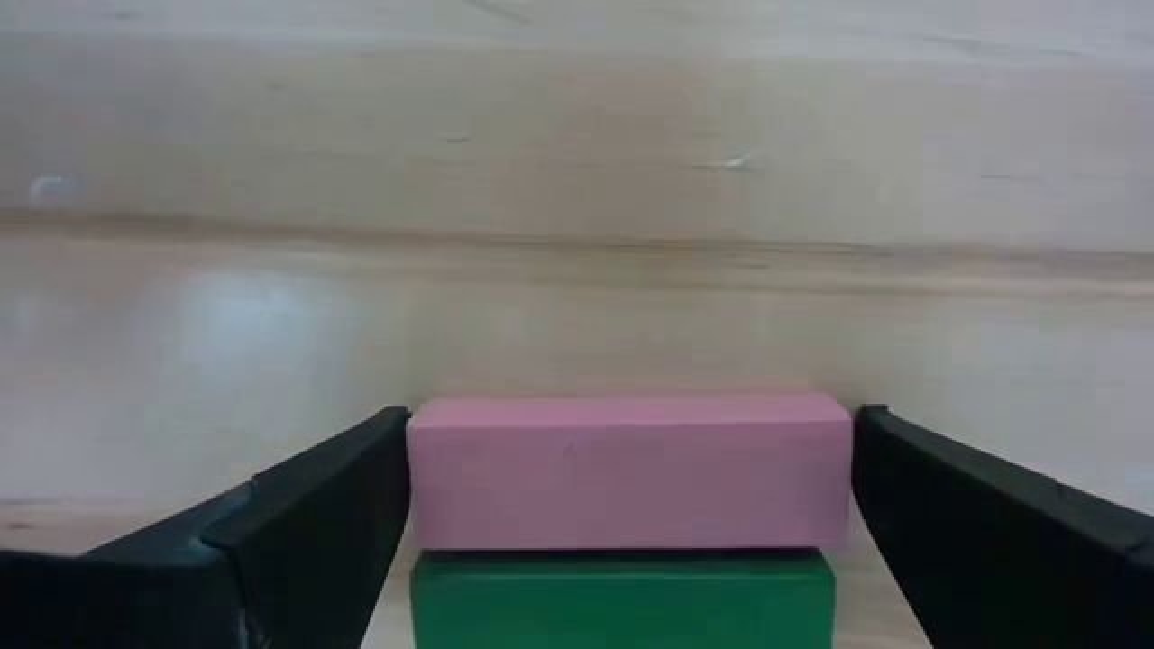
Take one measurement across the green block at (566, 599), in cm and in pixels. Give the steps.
Real size ≈ 7.4 cm
Opposite edges: (412, 599), (835, 599)
Size in pixels = 835 - 412 = 423 px
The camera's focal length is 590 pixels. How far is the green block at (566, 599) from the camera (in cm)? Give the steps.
Distance = focal length · real size / size in pixels = 590 · 7.4 / 423 = 10.3 cm
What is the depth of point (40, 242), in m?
0.105
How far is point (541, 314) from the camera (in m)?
0.105
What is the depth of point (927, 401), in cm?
10.6
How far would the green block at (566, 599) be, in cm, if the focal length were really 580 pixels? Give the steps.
Distance = focal length · real size / size in pixels = 580 · 7.4 / 423 = 10.1 cm
